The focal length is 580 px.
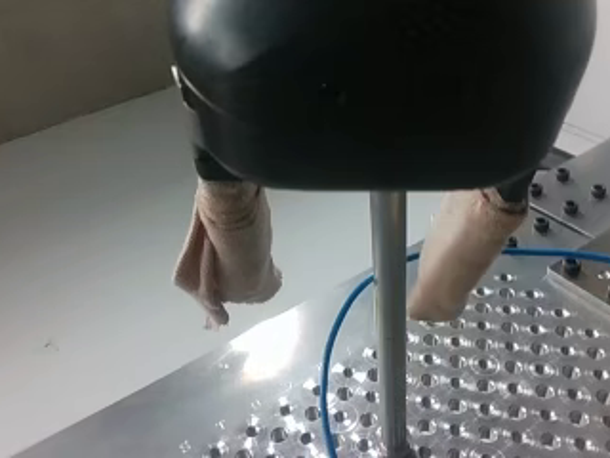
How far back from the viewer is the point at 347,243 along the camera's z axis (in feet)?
5.244

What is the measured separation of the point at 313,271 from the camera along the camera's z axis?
4.988 ft

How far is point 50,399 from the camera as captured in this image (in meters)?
1.281

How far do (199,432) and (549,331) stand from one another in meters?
0.197

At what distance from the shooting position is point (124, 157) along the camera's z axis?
2.122 metres

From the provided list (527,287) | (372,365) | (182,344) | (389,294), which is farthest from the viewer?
(182,344)

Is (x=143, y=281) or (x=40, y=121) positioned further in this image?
(x=40, y=121)

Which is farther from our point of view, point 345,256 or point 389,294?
point 345,256

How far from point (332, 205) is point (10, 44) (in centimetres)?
129.0

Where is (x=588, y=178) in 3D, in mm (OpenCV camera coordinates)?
(211, -38, 430)

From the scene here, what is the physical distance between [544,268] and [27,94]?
2219 mm

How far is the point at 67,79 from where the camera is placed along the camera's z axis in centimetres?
221.2

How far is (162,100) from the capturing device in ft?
8.189

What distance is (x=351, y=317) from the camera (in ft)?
1.127

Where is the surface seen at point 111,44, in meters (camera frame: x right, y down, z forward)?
(-0.728, -0.692, 2.230)

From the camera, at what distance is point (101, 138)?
7.423 ft

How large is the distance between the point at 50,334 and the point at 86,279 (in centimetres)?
19.7

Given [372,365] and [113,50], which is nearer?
[372,365]

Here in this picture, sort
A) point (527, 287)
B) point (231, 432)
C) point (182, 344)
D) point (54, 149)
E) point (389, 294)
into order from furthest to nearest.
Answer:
point (54, 149)
point (182, 344)
point (527, 287)
point (231, 432)
point (389, 294)

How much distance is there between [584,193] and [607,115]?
4.444 feet

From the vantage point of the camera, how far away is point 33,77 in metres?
2.156

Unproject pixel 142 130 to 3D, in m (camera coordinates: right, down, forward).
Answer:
(-0.632, -0.380, 2.280)

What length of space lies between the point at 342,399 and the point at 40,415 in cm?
116.0
